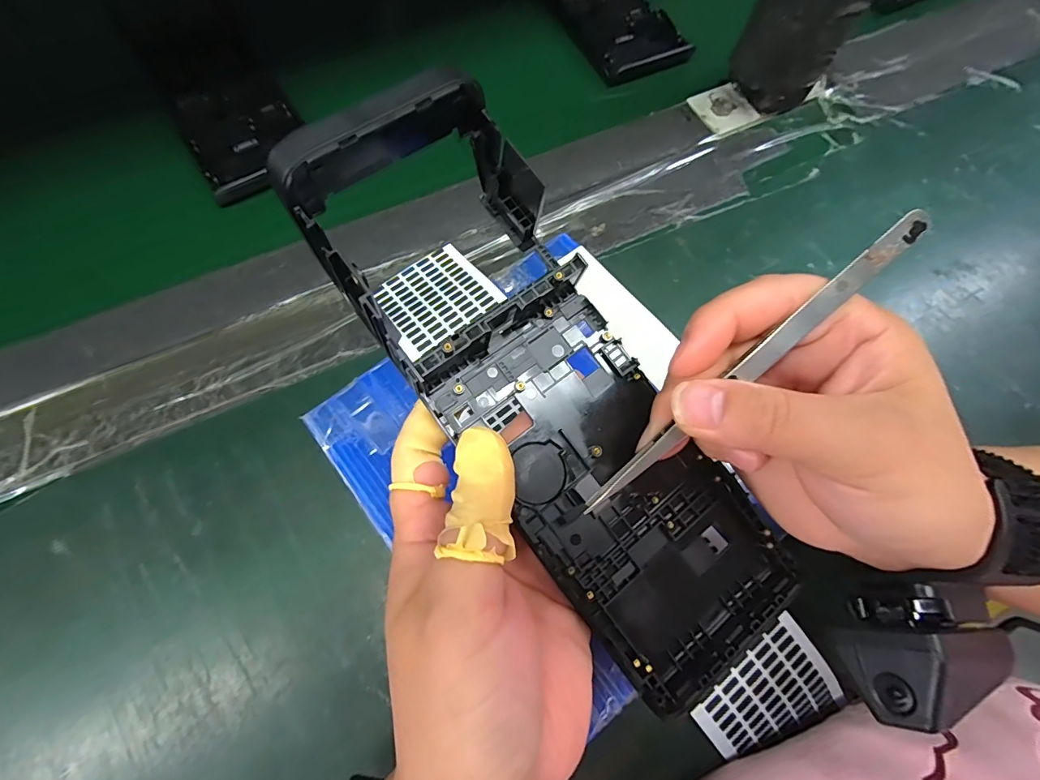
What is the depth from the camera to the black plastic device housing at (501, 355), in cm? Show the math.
Edges: (356, 103), (724, 674)
Real span across the line of sight ≈ 24.3 cm
Apparent span = √((724 - 356)² + (674 - 103)²) = 679 px
Focal length ≈ 450 px
Distance = focal length × real span / apparent span = 450 × 24.3 / 679 = 16.1 cm
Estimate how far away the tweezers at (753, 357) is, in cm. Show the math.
Edges: (585, 513), (925, 214)
Real span across the line of sight ≈ 14.3 cm
Apparent span = √((925 - 585)² + (513 - 214)²) = 453 px
Distance = focal length × real span / apparent span = 450 × 14.3 / 453 = 14.2 cm
